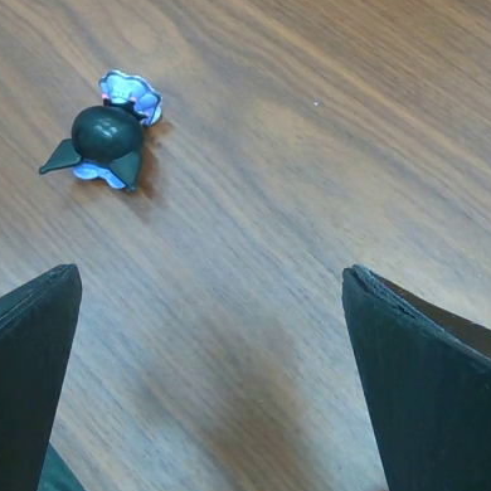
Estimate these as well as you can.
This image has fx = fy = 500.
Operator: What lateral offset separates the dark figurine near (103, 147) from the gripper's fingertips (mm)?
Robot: Left by 51mm.
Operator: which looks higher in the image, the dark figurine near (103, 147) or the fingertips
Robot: The dark figurine near (103, 147).
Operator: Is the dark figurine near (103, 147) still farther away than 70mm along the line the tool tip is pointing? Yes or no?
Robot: Yes.
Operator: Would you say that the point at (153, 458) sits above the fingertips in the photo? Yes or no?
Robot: No.
